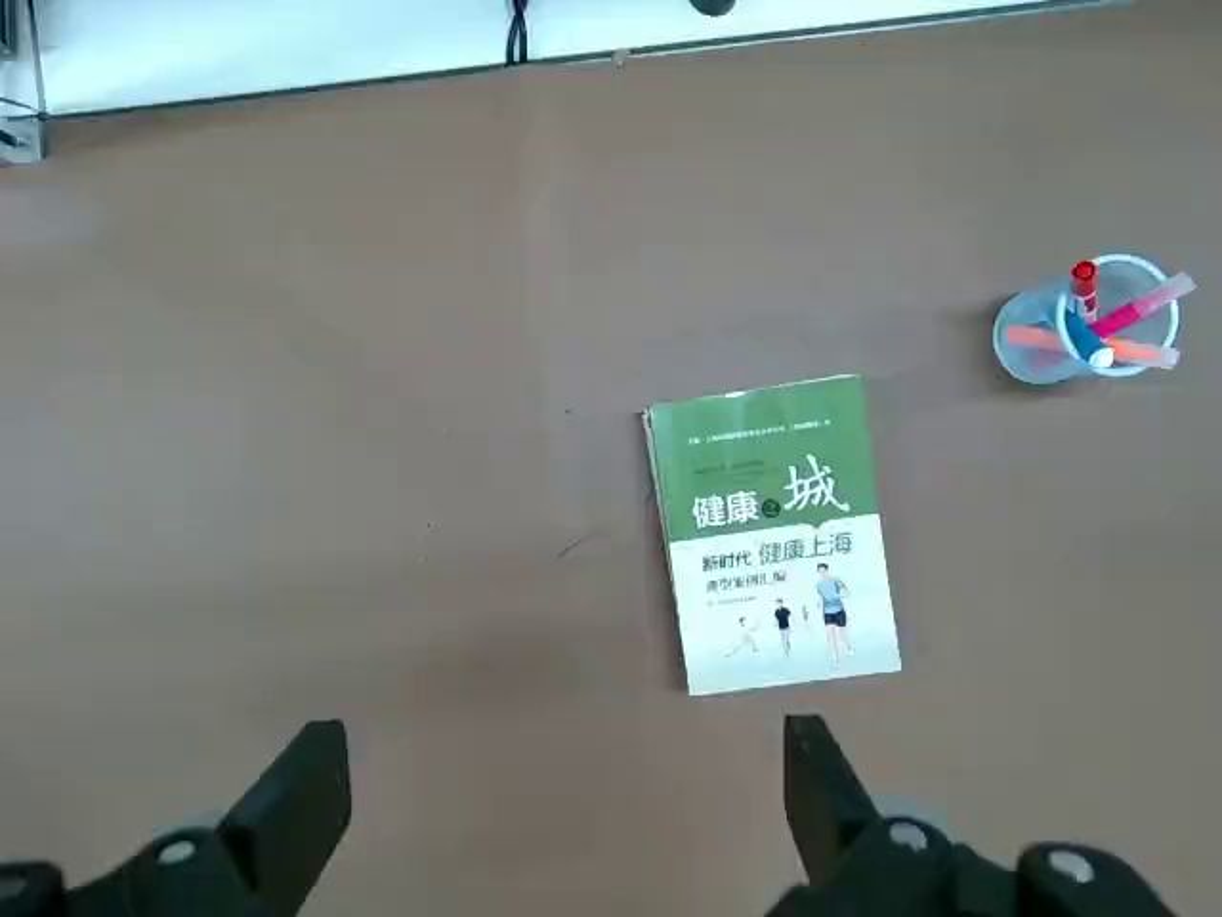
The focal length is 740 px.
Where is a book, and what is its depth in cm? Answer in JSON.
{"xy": [766, 469], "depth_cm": 59.8}
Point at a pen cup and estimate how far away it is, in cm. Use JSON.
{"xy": [1127, 276], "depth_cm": 56.5}
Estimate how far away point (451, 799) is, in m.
0.642
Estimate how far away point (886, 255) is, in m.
0.638
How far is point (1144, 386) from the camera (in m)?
0.637
